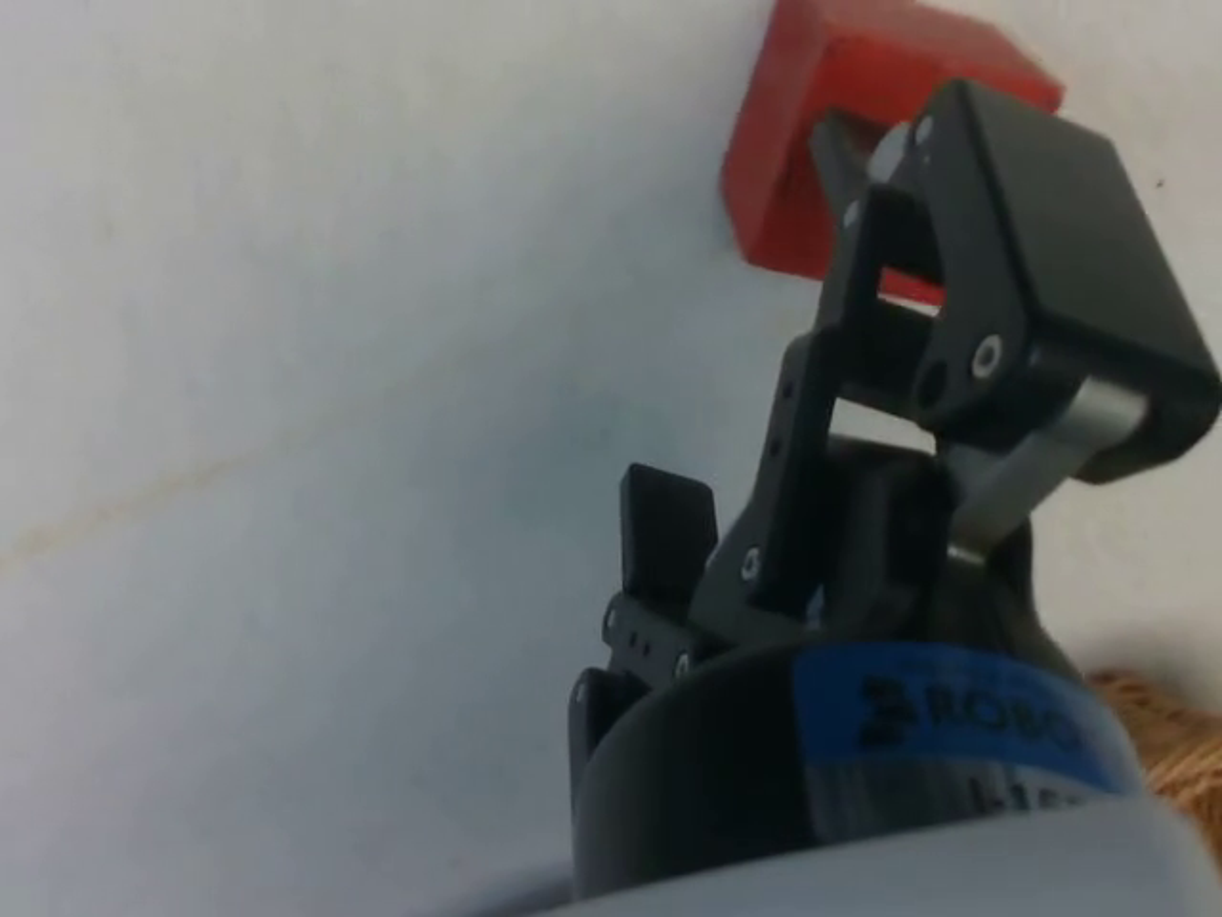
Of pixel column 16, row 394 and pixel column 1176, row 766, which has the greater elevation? pixel column 1176, row 766
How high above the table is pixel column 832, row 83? approx. 50 mm
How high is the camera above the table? approx. 270 mm
